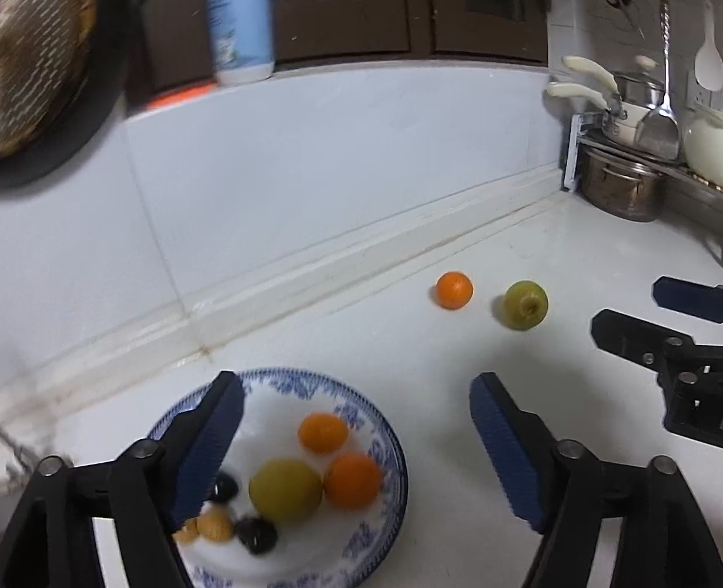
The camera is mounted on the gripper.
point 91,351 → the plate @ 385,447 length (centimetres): 30.1
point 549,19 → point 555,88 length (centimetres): 22.7
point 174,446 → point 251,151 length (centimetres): 29.3
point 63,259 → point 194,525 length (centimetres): 24.8
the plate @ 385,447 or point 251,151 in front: plate @ 385,447
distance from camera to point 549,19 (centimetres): 50.9
